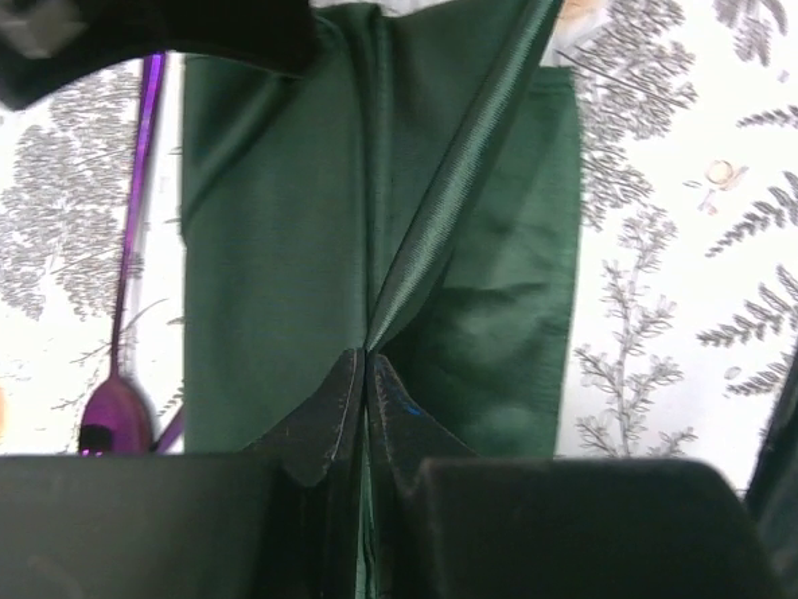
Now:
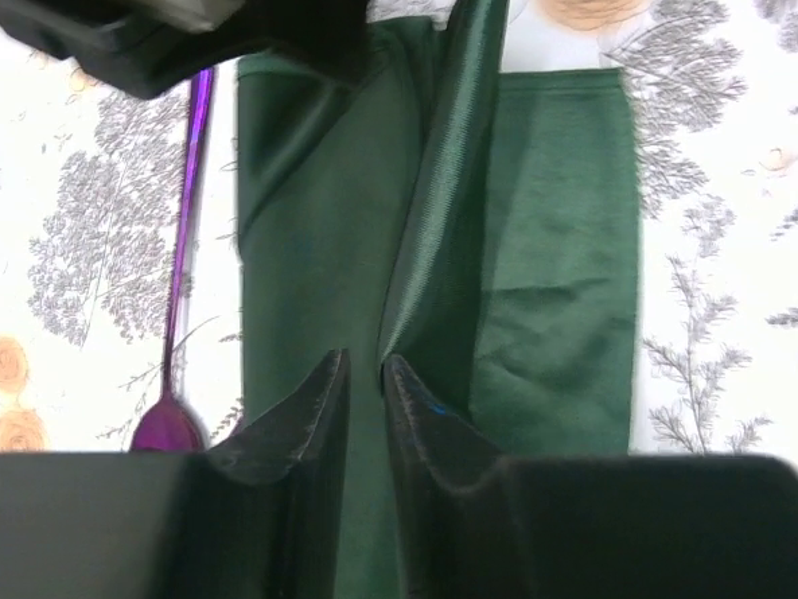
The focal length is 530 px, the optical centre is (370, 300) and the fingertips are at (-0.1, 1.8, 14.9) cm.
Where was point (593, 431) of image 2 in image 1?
[520, 436]
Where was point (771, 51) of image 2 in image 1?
[726, 58]
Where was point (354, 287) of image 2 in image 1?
[296, 279]
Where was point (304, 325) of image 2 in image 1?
[245, 313]
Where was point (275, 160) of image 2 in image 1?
[220, 147]
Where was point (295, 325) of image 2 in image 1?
[236, 313]
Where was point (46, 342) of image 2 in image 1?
[5, 314]
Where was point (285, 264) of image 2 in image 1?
[228, 252]
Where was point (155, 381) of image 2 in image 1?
[106, 358]
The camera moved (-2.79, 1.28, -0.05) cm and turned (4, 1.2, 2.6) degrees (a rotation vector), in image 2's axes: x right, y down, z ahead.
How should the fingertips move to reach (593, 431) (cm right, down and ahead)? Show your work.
Match in image 1: (520, 436)
Lens distortion: small
Corrected for the turn = (520, 436) rotated by (-4, -1.2, -2.6) degrees = (518, 468)
Shift in x = 518 - 593 = -75 px
Pixels from centre = 518 - 370 = 148 px
Depth = (focal length * move right - pixels from centre * move ahead) / shift = (530 * (-2.79) - 148 * (-0.05)) / (-75) = (-1478.7 - (-7.4)) / (-75) = -1471.3 / (-75) = 19.6 cm
Right of the camera = (x - centre x) * depth / focal length = (593 - 370) * 19.6 / 530 = 8.2 cm
Down from the camera = (y - centre y) * depth / focal length = (431 - 300) * 19.6 / 530 = 4.8 cm
From the fingertips = (right, down, depth) - fingertips = (8.2, 4.8, 19.6) - (-0.1, 1.8, 14.9) = (8.3, 3.0, 4.7) cm
Between the fingers? no
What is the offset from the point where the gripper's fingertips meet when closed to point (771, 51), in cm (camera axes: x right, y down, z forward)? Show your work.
Match in image 1: (726, 58)
Lens distortion: small
Corrected for the turn = (726, 58) rotated by (-4, -1.2, -2.6) degrees = (690, 89)
Shift in x = 690 - 771 = -81 px
Pixels from centre = 690 - 370 = 320 px
Depth = (focal length * move right - pixels from centre * move ahead) / shift = (530 * (-2.79) - 320 * (-0.05)) / (-81) = (-1478.7 - (-16)) / (-81) = -1462.7 / (-81) = 18.1 cm
Right of the camera: about 14.0 cm
Down from the camera: about -8.6 cm
From the fingertips = (right, down, depth) - fingertips = (14.0, -8.6, 18.1) - (-0.1, 1.8, 14.9) = (14.1, -10.4, 3.2) cm
Between the fingers? no
